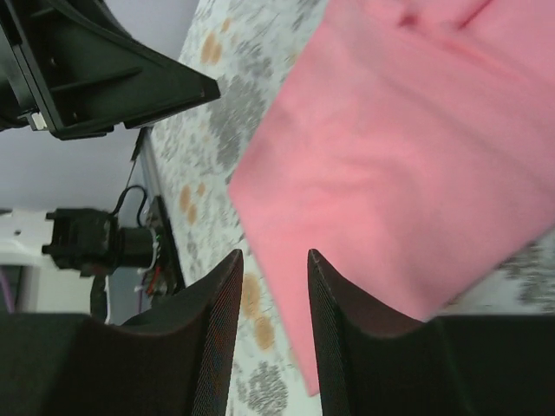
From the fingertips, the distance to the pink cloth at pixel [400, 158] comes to 109 mm.
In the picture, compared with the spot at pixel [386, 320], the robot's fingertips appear higher.
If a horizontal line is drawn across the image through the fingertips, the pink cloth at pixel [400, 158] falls above it.
